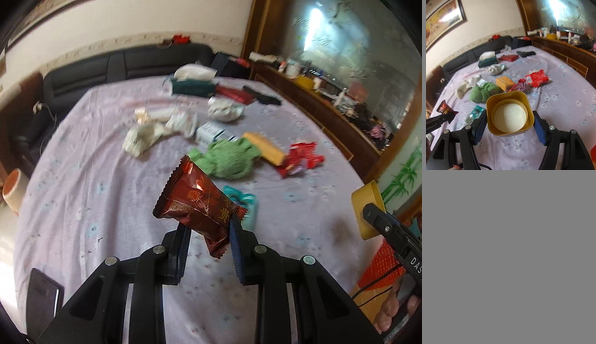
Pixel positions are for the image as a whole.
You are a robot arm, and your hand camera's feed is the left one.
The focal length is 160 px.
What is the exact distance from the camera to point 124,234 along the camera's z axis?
187mm

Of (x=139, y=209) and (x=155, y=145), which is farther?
(x=155, y=145)

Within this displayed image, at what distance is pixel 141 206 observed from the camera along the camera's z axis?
0.723 feet

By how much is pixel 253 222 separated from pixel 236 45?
1.88 m

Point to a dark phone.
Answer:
(42,299)

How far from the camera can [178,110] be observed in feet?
1.29

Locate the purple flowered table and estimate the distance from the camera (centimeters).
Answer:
(100, 190), 22.3 centimeters

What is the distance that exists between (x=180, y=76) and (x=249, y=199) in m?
0.45

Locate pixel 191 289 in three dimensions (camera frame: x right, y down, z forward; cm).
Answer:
(-2.1, 13.4, 15.8)

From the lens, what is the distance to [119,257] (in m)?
0.17

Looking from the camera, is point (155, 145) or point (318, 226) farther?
point (155, 145)

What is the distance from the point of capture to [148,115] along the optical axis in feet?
1.13

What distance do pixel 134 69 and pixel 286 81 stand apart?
3.987ft

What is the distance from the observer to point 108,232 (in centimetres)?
18.2

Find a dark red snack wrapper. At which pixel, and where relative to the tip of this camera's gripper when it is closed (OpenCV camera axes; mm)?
[196,202], offset (-8, -19, -31)

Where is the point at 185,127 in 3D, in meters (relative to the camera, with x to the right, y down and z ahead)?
(-0.047, -0.093, 0.301)

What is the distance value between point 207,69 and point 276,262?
21.65 inches

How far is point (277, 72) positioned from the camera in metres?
0.81

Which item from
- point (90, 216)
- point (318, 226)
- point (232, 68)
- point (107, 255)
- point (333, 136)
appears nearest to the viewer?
point (107, 255)

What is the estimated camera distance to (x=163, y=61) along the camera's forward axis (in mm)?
1129
